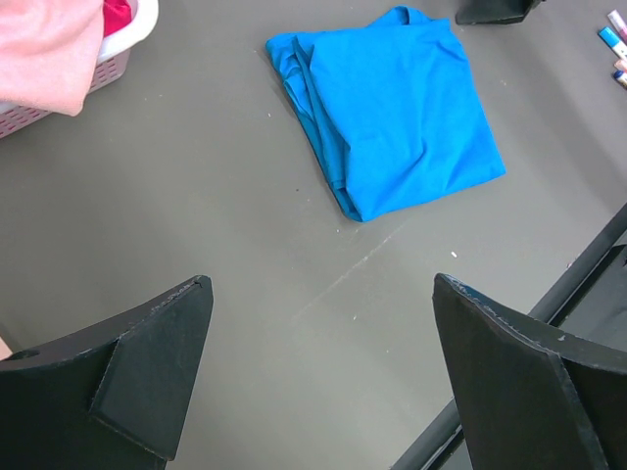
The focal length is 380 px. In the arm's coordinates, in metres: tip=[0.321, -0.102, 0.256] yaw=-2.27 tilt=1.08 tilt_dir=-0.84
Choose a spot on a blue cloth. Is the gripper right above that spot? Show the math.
Blue cloth: pixel (384, 97)
Spot straight below the gripper: (262, 298)
Offset right in the picture ≈ 0.121 m
Offset up in the picture ≈ 0.214 m
Picture right, in the arm's axes = (cos(yaw), sin(yaw)) = (cos(-2.27), sin(-2.27)) = (-0.644, -0.765)
Picture up, in the arm's axes = (-sin(yaw), cos(yaw)) = (0.765, -0.644)
Move = offset right × picture right + offset up × picture up = 0.121 × (-0.644, -0.765) + 0.214 × (0.765, -0.644) = (0.086, -0.230) m
Target = tip + move = (0.321, -0.102) + (0.086, -0.230) = (0.407, -0.332) m
Length of the move = √(0.086² + (-0.230)²) = 0.246 m
Lined up (within 0.02 m)? 0.246 ≥ 0.02, so no
